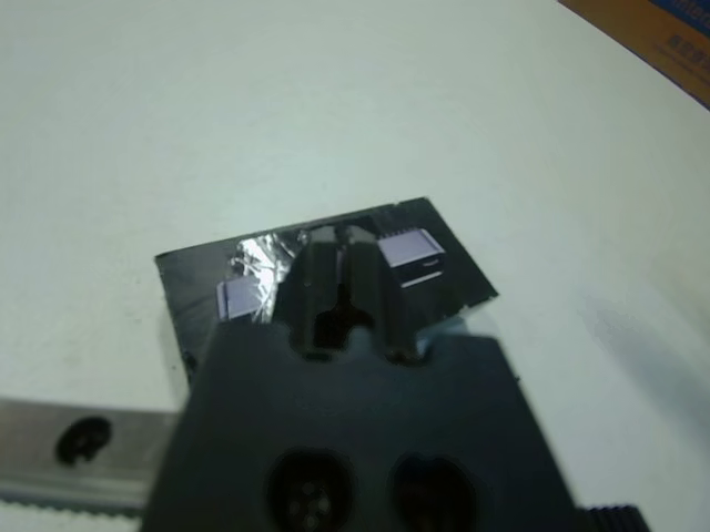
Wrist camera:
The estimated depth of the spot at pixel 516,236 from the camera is 7 inches.
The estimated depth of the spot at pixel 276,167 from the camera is 7 inches.
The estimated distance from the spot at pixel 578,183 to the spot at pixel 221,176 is 10 inches.
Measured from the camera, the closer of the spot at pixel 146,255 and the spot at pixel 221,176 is the spot at pixel 146,255.
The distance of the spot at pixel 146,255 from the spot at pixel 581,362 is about 7 inches.
